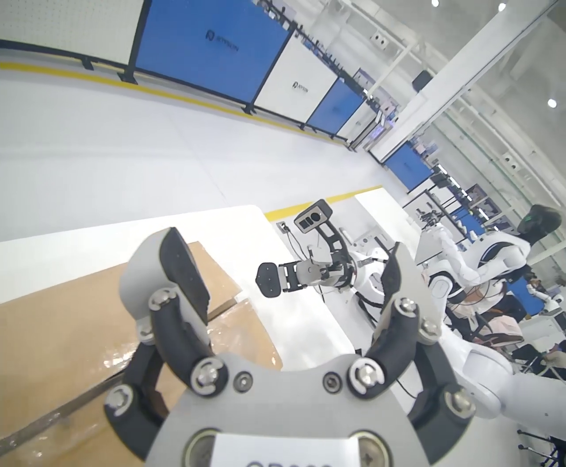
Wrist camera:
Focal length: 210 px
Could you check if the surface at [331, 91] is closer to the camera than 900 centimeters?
Yes
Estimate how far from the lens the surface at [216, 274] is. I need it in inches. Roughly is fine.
13 inches
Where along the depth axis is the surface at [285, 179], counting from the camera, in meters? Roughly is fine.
2.52 meters
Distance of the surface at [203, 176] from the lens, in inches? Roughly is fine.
67 inches
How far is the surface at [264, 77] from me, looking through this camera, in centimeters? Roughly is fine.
268 centimeters
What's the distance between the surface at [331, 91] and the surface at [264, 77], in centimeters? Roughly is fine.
152 centimeters
